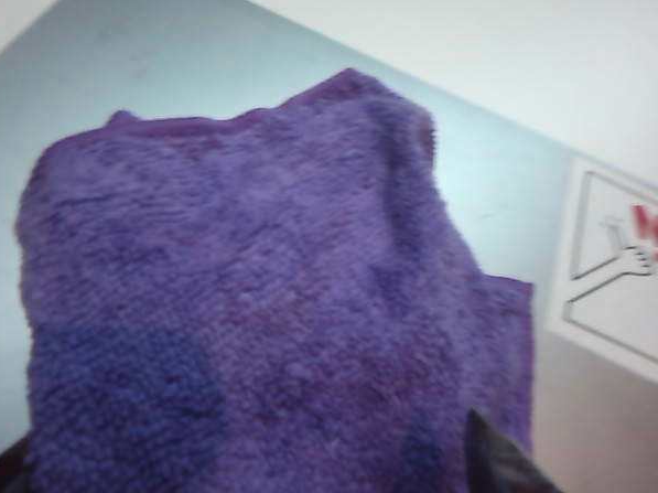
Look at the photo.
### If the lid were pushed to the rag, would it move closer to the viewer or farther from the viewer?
closer

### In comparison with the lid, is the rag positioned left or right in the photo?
right

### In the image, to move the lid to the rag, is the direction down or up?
down

